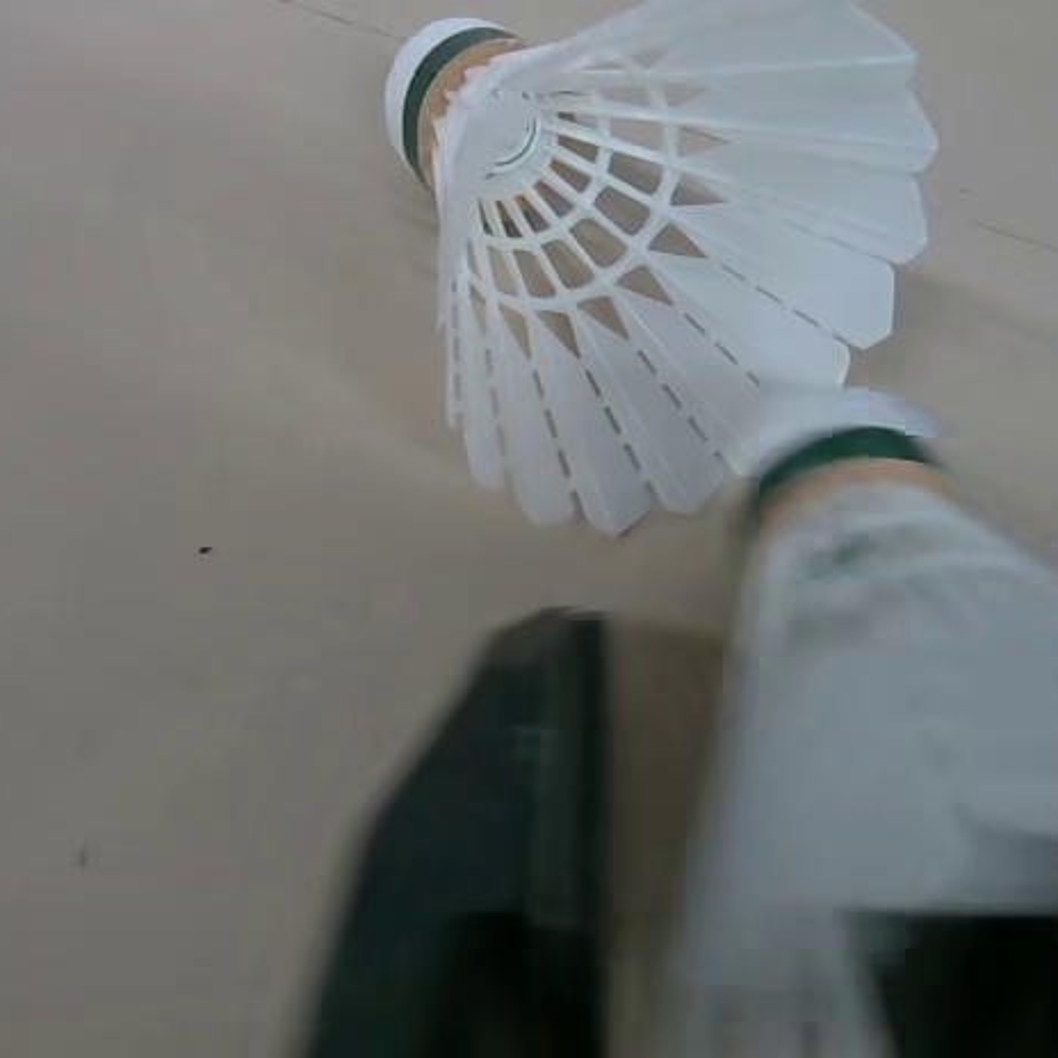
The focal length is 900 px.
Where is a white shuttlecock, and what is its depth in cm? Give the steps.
Location: (676, 188)
Opposite edges: (441, 296), (920, 194)
Size in the image = √((920 − 441)² + (296 − 194)²) = 490 px
Actual size ≈ 7.1 cm
Distance = focal length × actual size / size in the image = 900 × 7.1 / 490 = 13.0 cm
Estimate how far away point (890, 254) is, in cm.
13.1
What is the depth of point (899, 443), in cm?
10.6
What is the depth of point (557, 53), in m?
0.120
